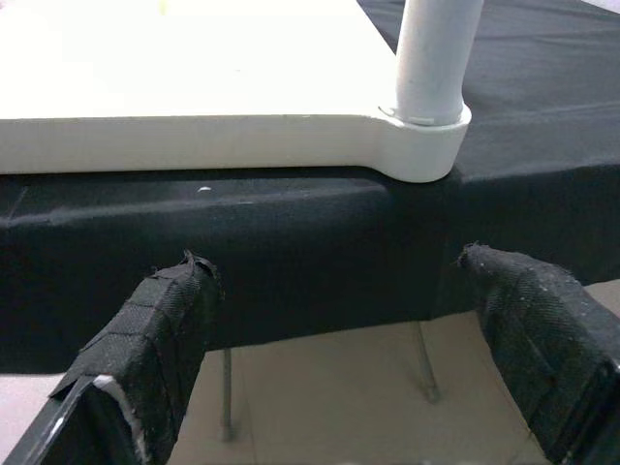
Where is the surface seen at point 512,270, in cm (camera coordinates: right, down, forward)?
(4.3, 0.8, 8.4)

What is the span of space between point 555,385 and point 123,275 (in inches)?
7.83

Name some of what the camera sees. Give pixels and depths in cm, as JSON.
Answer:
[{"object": "table", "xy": [194, 126], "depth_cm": 20.3}]

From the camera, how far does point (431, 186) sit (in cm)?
21.7

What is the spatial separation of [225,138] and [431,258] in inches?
5.34

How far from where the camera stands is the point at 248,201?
20.5 centimetres

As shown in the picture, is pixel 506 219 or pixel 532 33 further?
pixel 532 33

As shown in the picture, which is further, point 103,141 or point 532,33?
point 532,33

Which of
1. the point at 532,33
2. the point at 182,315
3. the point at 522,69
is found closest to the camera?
the point at 182,315

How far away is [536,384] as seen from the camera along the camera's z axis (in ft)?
0.24

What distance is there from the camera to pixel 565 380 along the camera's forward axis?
6.6cm

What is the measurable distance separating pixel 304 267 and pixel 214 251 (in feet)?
0.16

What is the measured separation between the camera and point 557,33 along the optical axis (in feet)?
1.53

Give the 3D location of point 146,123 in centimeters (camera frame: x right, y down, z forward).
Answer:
(-8.6, -5.6, 20.1)

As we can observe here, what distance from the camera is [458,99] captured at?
18.4cm

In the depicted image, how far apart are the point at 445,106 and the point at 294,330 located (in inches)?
5.98

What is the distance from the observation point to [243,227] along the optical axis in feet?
0.67

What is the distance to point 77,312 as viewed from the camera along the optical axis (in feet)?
0.70
